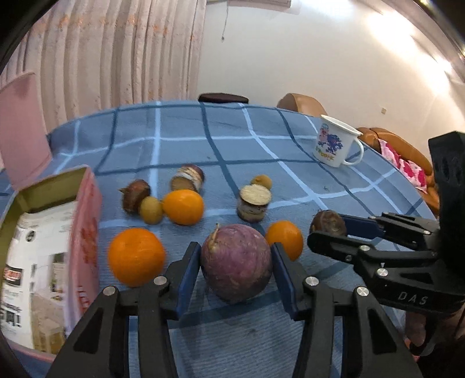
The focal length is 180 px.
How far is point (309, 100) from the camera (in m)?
1.259
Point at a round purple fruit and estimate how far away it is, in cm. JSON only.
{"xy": [236, 263], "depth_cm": 9.1}
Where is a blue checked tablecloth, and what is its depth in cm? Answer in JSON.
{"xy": [203, 139], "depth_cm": 34.0}
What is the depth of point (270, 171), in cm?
27.7
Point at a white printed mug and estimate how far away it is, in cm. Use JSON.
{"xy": [336, 142], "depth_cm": 31.1}
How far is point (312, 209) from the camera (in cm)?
22.0
